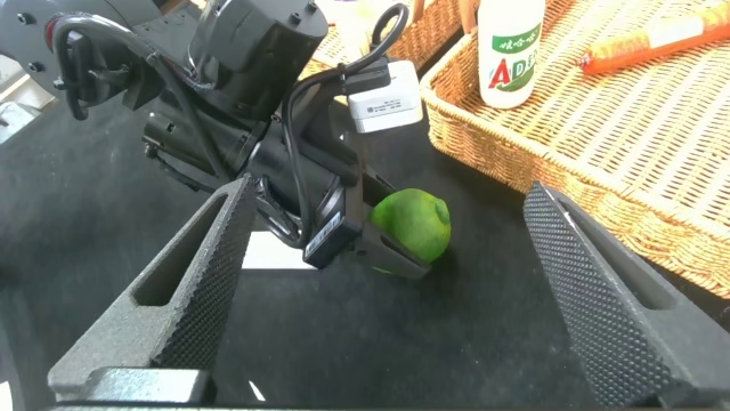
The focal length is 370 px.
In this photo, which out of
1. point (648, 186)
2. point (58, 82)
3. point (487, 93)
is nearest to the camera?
point (58, 82)

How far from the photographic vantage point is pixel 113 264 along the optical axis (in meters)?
0.429

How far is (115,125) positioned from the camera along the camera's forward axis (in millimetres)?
575

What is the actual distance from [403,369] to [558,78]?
1.044ft

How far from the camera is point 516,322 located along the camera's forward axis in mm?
278

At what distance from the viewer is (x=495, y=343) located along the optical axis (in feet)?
0.901

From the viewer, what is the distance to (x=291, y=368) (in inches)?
12.20

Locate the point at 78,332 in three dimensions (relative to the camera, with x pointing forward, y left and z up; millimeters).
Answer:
(393, 305, -132)

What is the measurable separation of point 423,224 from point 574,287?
0.180m

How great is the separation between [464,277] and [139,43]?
27.5cm

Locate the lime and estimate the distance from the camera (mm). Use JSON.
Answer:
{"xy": [413, 223], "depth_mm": 277}

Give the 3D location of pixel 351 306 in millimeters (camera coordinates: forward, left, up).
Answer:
(322, 9, -84)

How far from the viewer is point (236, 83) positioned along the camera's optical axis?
0.201m

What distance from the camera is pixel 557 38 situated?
39.9 cm

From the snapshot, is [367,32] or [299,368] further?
[367,32]

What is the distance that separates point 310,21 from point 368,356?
0.796ft

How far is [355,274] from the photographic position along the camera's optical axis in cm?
33.7

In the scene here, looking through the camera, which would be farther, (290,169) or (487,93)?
(487,93)
